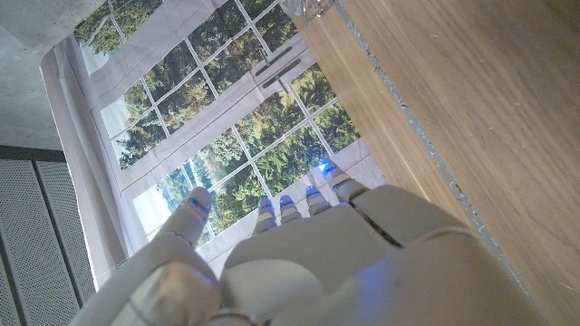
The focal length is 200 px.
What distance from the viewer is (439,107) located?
0.205 metres

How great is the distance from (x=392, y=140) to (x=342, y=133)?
0.649ft

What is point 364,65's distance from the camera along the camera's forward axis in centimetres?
31.1

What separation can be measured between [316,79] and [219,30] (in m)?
0.354

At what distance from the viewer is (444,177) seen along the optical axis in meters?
0.262

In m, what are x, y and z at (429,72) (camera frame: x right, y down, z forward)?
(0.137, -0.084, 0.194)

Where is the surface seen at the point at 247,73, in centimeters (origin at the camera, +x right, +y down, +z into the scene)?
(-11.4, -26.1, 61.3)

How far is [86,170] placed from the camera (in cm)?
68.2

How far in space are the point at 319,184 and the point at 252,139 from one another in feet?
0.744

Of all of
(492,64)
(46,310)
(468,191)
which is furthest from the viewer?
(46,310)

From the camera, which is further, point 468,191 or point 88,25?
point 88,25

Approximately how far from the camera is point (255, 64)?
610mm

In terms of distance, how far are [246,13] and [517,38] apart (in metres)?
0.684

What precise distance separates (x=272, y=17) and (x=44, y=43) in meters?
0.974

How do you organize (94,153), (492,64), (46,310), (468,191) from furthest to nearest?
1. (46,310)
2. (94,153)
3. (468,191)
4. (492,64)

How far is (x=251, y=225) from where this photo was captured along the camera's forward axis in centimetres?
56.8

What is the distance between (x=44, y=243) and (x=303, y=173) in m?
1.360

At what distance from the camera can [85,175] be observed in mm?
678

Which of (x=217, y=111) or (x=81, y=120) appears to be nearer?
(x=217, y=111)

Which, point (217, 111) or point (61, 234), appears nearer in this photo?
point (217, 111)

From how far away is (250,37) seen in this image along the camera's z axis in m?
0.621

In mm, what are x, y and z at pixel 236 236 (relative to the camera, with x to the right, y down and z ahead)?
(-137, 179, 573)

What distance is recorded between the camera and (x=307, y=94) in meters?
0.570
